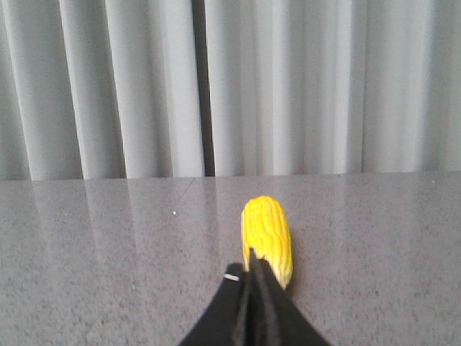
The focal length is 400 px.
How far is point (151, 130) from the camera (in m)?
0.782
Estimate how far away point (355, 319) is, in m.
0.312
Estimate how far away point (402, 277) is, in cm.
37.2
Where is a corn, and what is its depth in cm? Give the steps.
Location: (265, 230)
Opposite edges: (242, 244), (290, 241)
Apparent size = √((290 − 242)² + (244 − 241)²) = 48 px
Real size ≈ 4.7 cm
Distance = focal length × real size / apparent size = 400 × 4.7 / 48 = 39.2 cm
